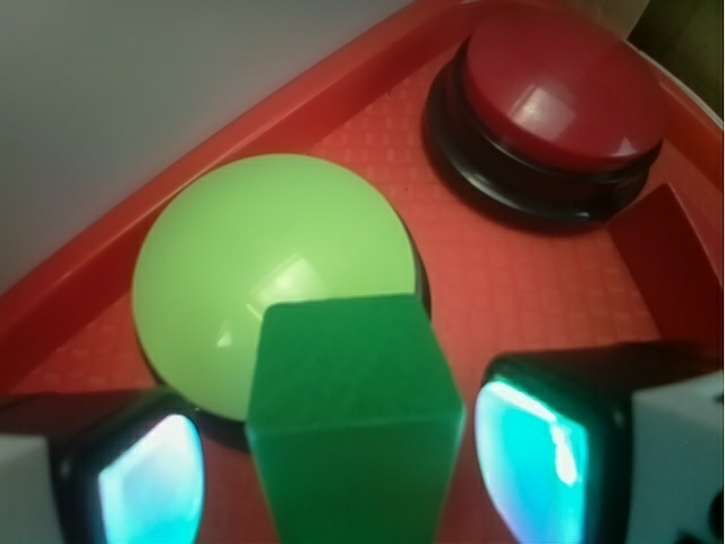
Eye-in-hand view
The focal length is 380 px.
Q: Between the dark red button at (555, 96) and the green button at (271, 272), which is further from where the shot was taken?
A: the dark red button
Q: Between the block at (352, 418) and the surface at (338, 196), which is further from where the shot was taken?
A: the surface at (338, 196)
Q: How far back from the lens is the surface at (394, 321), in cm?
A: 6.4 cm
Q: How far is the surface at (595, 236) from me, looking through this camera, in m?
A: 0.133 m
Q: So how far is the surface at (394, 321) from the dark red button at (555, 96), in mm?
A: 101 mm
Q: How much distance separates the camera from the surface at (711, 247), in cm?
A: 10.1 cm
